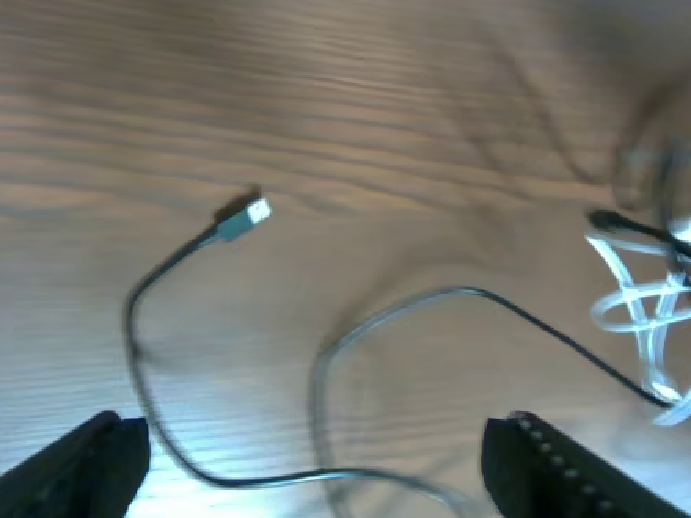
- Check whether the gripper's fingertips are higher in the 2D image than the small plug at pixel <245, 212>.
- No.
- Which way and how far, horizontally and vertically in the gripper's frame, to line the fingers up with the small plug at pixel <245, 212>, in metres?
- Shift 0.046 metres left and 0.042 metres down.
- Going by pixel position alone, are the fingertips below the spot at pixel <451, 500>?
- No.
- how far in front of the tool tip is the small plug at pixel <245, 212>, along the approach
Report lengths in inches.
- 9.1 inches ahead.
